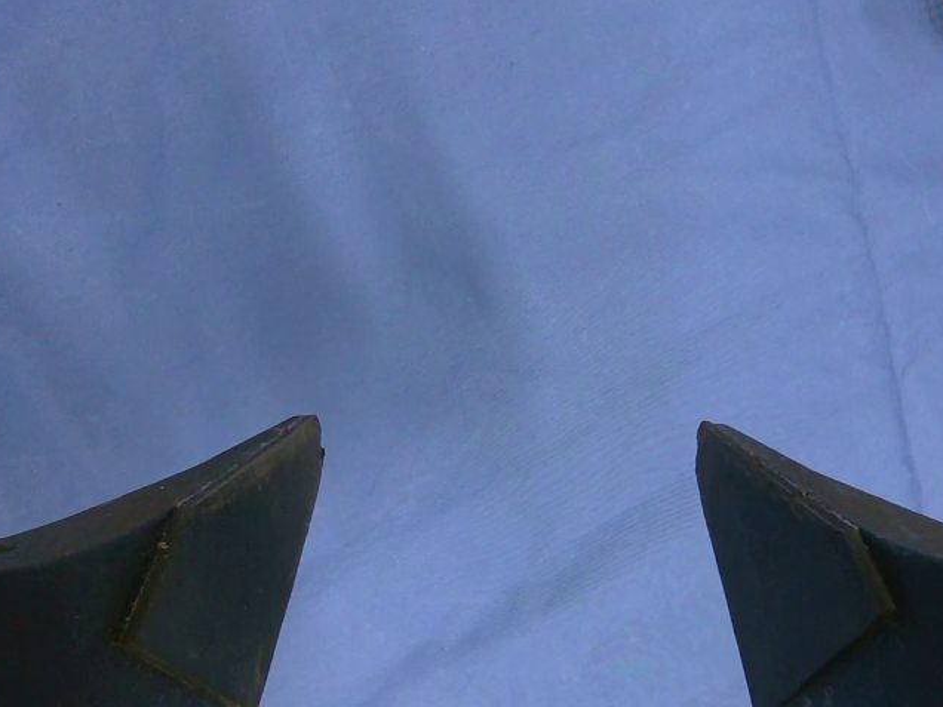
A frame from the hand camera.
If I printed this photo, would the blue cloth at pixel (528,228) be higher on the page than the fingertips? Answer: Yes
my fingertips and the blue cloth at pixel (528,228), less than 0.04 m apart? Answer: No
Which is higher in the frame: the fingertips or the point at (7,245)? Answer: The point at (7,245)
